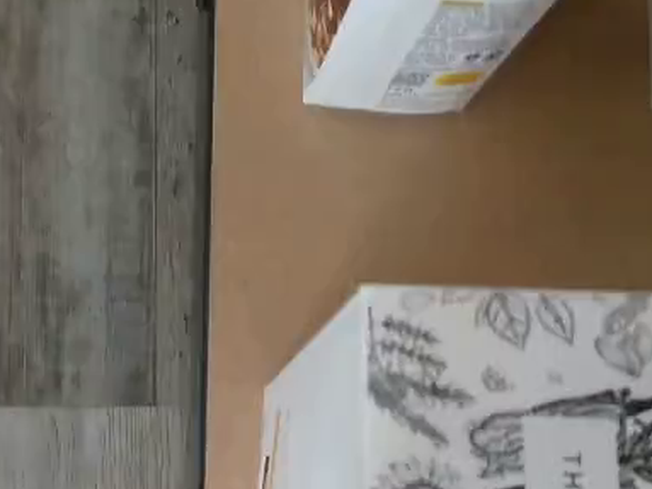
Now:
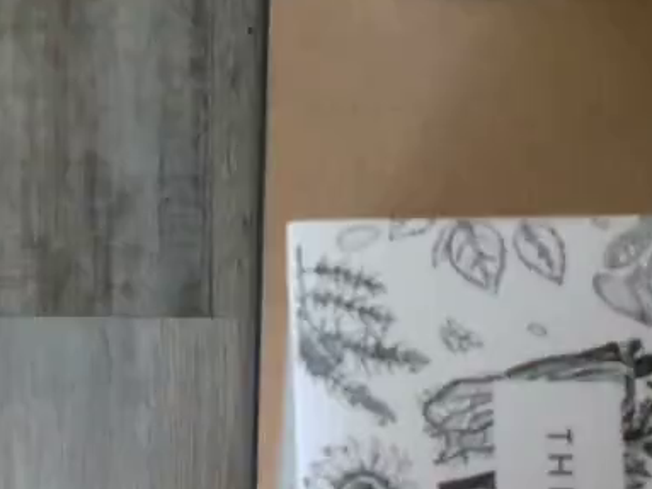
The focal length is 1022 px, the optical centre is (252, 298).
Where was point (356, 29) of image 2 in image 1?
[289, 148]
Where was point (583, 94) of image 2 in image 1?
[484, 205]
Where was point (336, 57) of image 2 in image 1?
[271, 171]
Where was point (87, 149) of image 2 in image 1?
[40, 251]
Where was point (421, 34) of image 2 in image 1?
[345, 153]
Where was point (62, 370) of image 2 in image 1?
[12, 458]
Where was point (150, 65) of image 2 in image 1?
[99, 176]
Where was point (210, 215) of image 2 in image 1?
[153, 312]
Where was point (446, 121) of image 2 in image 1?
[368, 228]
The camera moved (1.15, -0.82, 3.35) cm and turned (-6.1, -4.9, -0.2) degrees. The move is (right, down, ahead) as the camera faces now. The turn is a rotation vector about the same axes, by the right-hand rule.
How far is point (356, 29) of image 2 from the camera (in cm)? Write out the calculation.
In image 1: (289, 148)
Lens distortion: small
Without the rotation = (289, 148) rotated by (6.1, 4.9, 0.2) degrees = (380, 33)
Parallax in x = 380 − 356 = 24 px
Pixels from centre = 380 − 252 = 128 px
Depth = (focal length × move right − pixels from centre × move ahead) ÷ parallax = (1022 × 1.15 − 128 × 3.35) ÷ 24 = (1175.3 − 428.8) ÷ 24 = 746.5 ÷ 24 = 31.1 cm
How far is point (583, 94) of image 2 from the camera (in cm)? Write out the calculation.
In image 1: (484, 205)
Lens distortion: small
Without the rotation = (484, 205) rotated by (6.1, 4.9, 0.2) degrees = (583, 91)
Parallax in y = 91 − 94 = -3 px, too small to triangulate
Depth ≈ 31.8 cm
